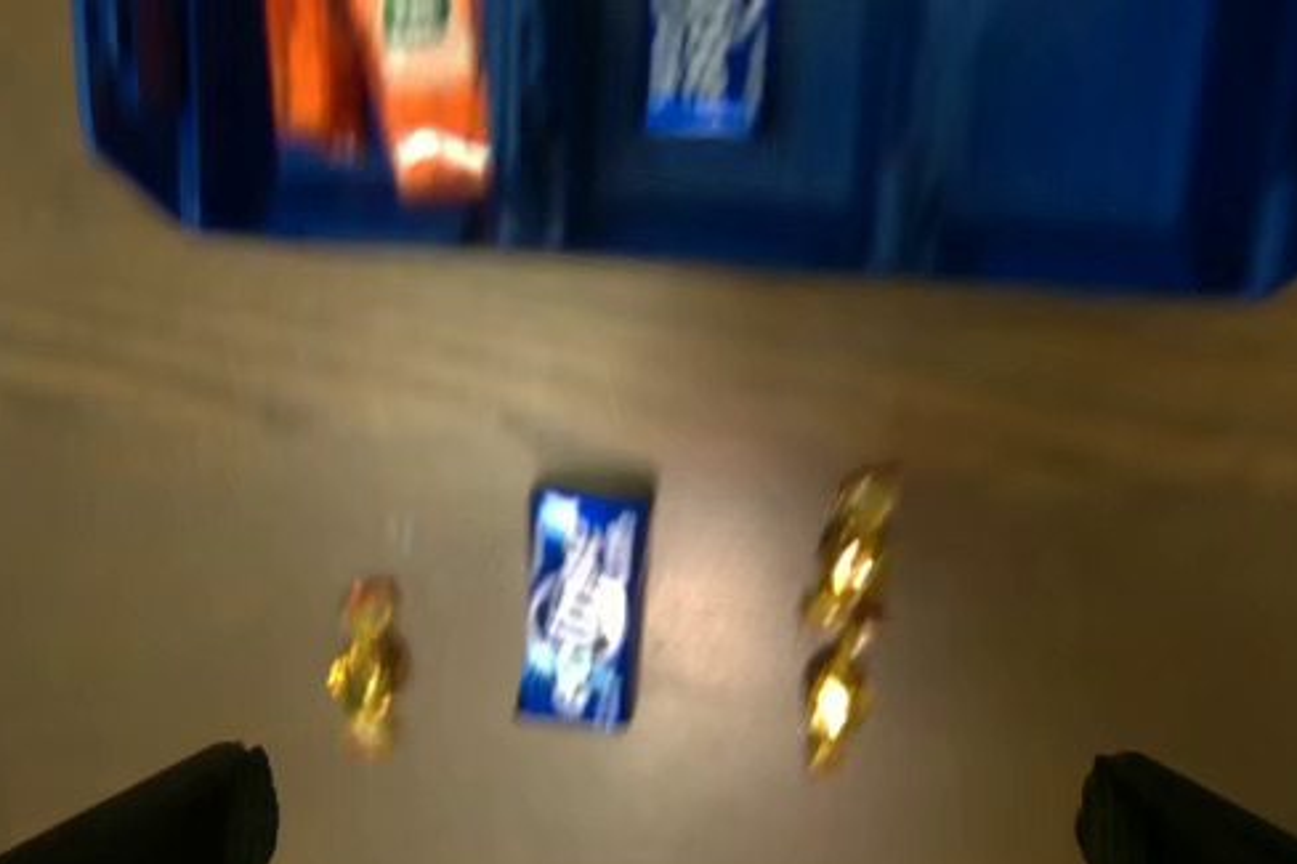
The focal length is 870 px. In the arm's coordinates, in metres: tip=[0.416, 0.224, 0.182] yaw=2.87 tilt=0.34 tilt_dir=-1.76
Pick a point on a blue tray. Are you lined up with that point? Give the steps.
Blue tray: pixel (1040, 253)
Going straight down, the gripper lands at: (711, 486)
Gap right in the image ≈ 0.096 m
Gap up in the image ≈ 0.076 m
Image right, in the arm's axes = (cos(yaw), sin(yaw)) = (cos(2.87), sin(2.87)) = (-0.963, 0.268)
Image up, in the arm's axes = (-sin(yaw), cos(yaw)) = (-0.268, -0.963)
Move = gap right * image right + gap up * image up = 0.096 * (-0.963, 0.268) + 0.076 * (-0.268, -0.963) = (-0.113, -0.047) m
New position = tip + move = (0.416, 0.224) + (-0.113, -0.047) = (0.303, 0.177) m
Distance to move = sqrt((-0.113)^2 + (-0.047)^2) = 0.122 m
Lined up (within 0.02 m)? 0.122 >= 0.02, so no
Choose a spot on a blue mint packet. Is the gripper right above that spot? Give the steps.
Blue mint packet: pixel (705, 65)
Going straight down, the gripper lands at: (711, 486)
Gap right in the image ≈ -0.005 m
Gap up in the image ≈ 0.125 m
Image right, in the arm's axes = (cos(yaw), sin(yaw)) = (cos(2.87), sin(2.87)) = (-0.963, 0.268)
Image up, in the arm's axes = (-sin(yaw), cos(yaw)) = (-0.268, -0.963)
Move = gap right * image right + gap up * image up = -0.005 * (-0.963, 0.268) + 0.125 * (-0.268, -0.963) = (-0.029, -0.122) m
New position = tip + move = (0.416, 0.224) + (-0.029, -0.122) = (0.387, 0.102) m
Distance to move = sqrt((-0.029)^2 + (-0.122)^2) = 0.125 m
Lined up (within 0.02 m)? 0.125 >= 0.02, so no
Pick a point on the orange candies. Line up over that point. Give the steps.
Orange candies: pixel (386, 78)
Going straight down, the gripper lands at: (711, 486)
Gap right in the image ≈ -0.093 m
Gap up in the image ≈ 0.117 m
Image right, in the arm's axes = (cos(yaw), sin(yaw)) = (cos(2.87), sin(2.87)) = (-0.963, 0.268)
Image up, in the arm's axes = (-sin(yaw), cos(yaw)) = (-0.268, -0.963)
Move = gap right * image right + gap up * image up = -0.093 * (-0.963, 0.268) + 0.117 * (-0.268, -0.963) = (0.058, -0.138) m
New position = tip + move = (0.416, 0.224) + (0.058, -0.138) = (0.474, 0.086) m
Distance to move = sqrt(0.058^2 + (-0.138)^2) = 0.150 m
Lined up before the move (within 0.02 m)? 0.150 >= 0.02, so no
